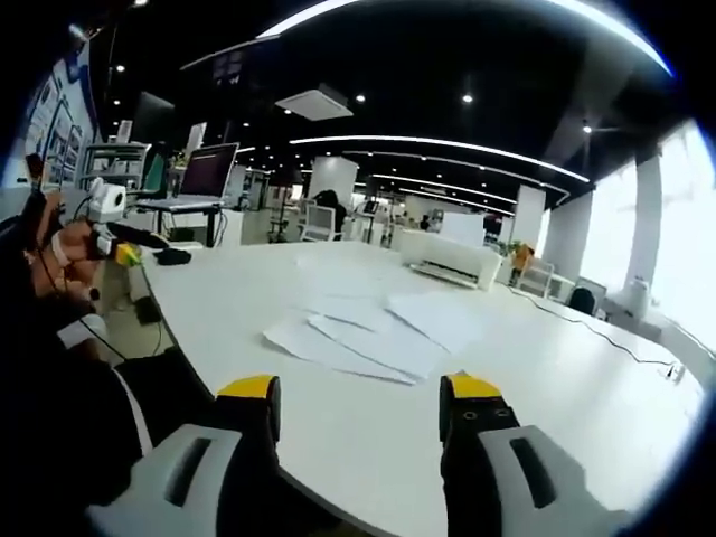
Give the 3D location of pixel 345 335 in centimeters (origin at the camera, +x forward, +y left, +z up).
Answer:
(35.2, 2.0, -9.7)

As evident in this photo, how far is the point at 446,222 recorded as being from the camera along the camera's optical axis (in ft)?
3.757

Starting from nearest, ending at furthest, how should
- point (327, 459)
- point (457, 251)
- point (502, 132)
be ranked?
1. point (327, 459)
2. point (457, 251)
3. point (502, 132)

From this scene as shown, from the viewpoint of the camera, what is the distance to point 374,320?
419 mm

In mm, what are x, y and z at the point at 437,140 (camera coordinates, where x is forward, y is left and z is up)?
(3718, -1476, 2443)

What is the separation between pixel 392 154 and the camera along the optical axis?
514.0 cm

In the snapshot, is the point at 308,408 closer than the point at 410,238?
Yes

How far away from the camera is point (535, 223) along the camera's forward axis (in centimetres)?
429.0

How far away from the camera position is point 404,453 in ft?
0.525

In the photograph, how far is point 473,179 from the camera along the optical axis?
16.070 feet

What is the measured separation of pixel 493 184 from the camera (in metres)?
4.790

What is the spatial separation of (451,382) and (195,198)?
0.975 metres

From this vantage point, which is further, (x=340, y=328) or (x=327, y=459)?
(x=340, y=328)

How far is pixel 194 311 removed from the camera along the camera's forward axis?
0.306 meters

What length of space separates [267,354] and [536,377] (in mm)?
419

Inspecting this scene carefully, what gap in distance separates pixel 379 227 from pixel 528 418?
4605mm

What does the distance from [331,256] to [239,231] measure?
1.710 metres
